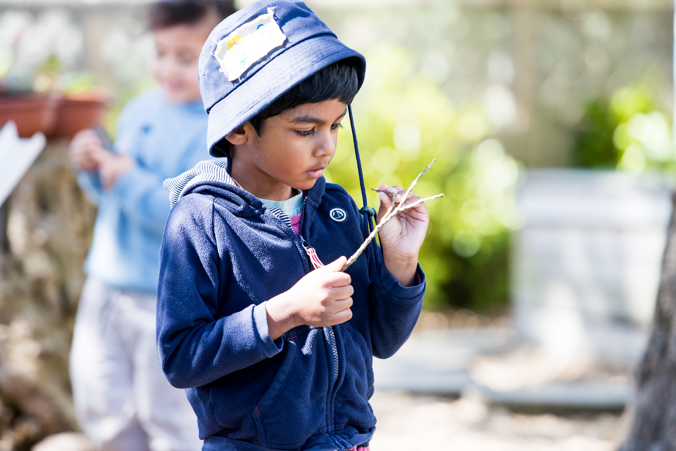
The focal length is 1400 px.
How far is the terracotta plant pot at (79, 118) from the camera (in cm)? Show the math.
Endpoints: (48, 136), (104, 100)
Physical span ≈ 31.2 cm
Span in the image = √((104 − 48)² + (136 − 100)²) = 67 px
Depth = focal length × physical span / span in the image = 1400 × 31.2 / 67 = 651.9 cm
